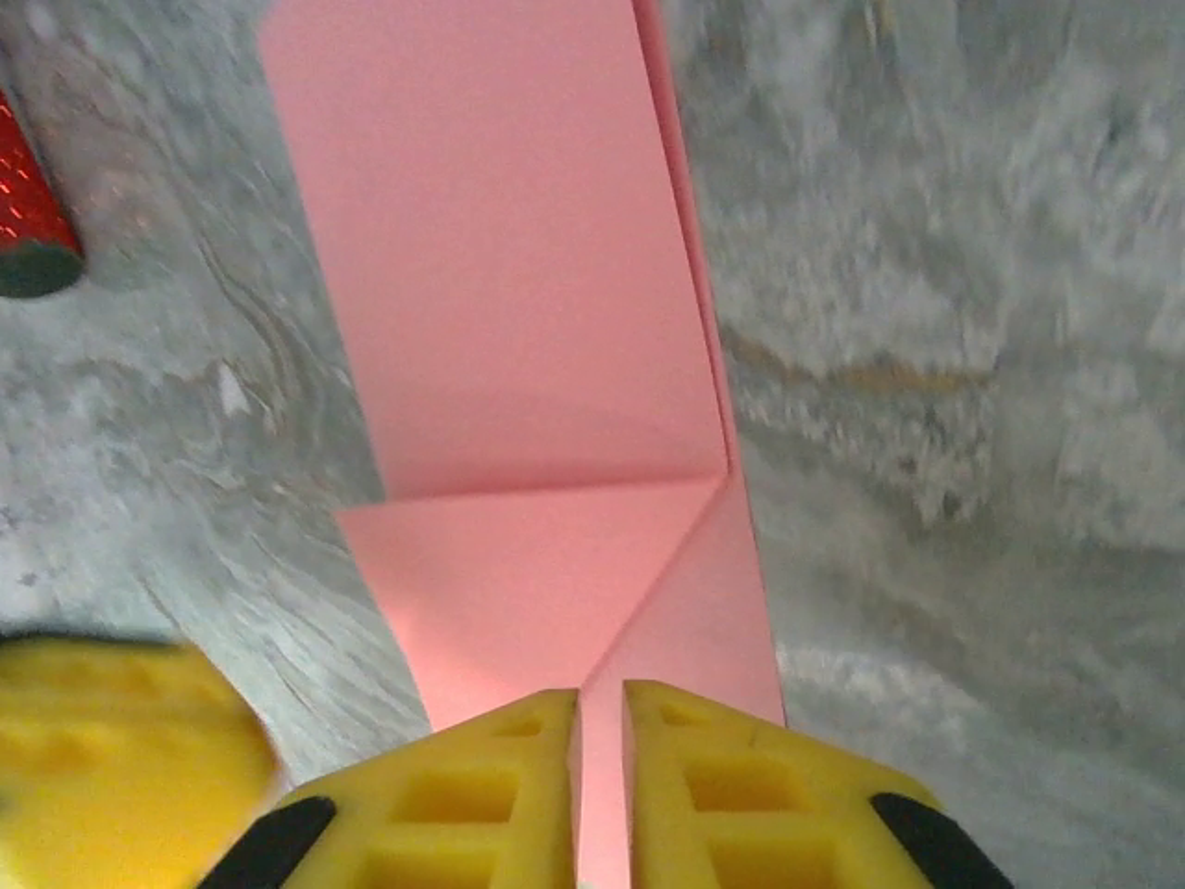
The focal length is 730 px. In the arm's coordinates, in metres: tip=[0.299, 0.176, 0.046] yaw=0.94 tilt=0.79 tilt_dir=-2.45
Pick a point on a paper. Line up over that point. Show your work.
Paper: at (487, 149)
Where the gripper would land: (740, 627)
Gap right in the picture ~ -0.053 m
Gap up in the picture ~ 0.075 m
Picture right, in the arm's axes = (cos(yaw), sin(yaw)) = (cos(0.94), sin(0.94)) = (0.590, 0.808)
Picture up, in the arm's axes = (-sin(yaw), cos(yaw)) = (-0.808, 0.590)
Move = gap right * picture right + gap up * picture up = -0.053 * (0.590, 0.808) + 0.075 * (-0.808, 0.590) = (-0.092, 0.001) m
Target = tip + move = (0.299, 0.176) + (-0.092, 0.001) = (0.207, 0.177) m
Length of the move = sqrt((-0.092)**2 + 0.001**2) = 0.092 m
Lined up before the move (within 0.02 m)? 0.092 >= 0.02, so no
